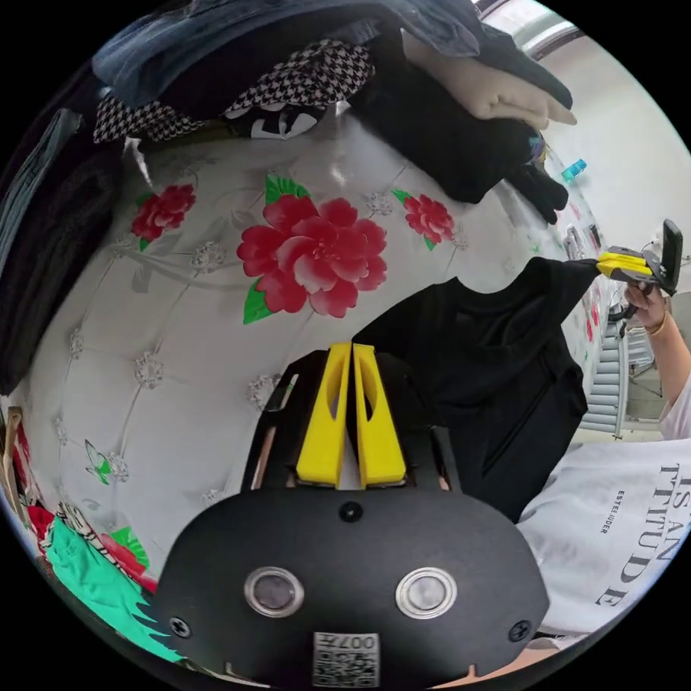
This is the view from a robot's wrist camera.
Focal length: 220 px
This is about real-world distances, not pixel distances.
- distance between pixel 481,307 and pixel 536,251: 284 millimeters
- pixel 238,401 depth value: 166 millimeters
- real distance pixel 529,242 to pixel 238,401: 558 millimeters
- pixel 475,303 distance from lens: 241 millimeters
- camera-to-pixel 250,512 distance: 44 millimeters
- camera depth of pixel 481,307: 243 millimeters
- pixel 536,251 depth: 320 millimeters
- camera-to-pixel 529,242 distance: 315 millimeters
